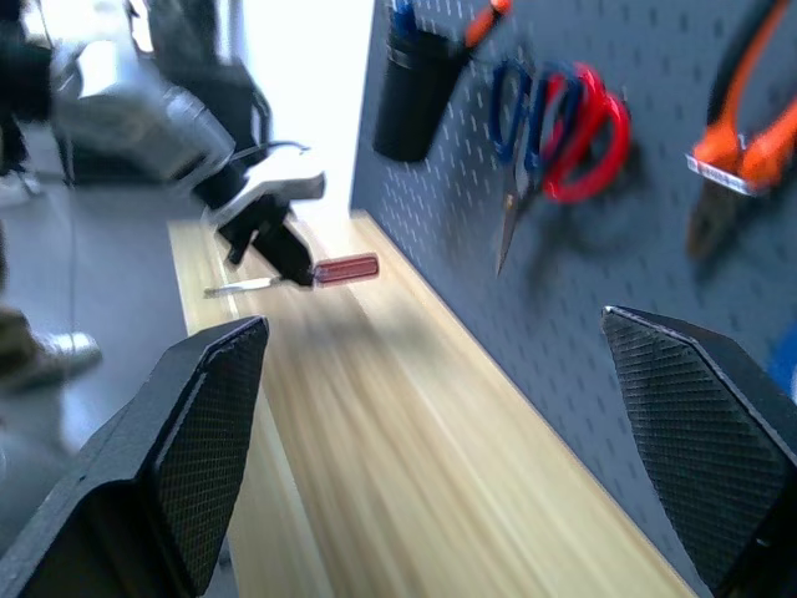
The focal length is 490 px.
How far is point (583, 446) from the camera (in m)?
0.418
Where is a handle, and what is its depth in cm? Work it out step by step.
Position in the image: (504, 143)
Edge pixels: (501, 161), (514, 62)
Span in the image = √((514 − 501)² + (161 − 62)²) = 100 px
Actual span ≈ 7.7 cm
Depth = focal length × actual span ÷ span in the image = 490 × 7.7 ÷ 100 = 37.7 cm
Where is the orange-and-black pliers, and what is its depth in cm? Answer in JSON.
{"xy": [749, 168], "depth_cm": 24.6}
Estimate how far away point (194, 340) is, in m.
0.081
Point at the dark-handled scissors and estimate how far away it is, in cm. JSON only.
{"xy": [585, 106], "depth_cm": 31.7}
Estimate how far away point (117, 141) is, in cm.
35.9
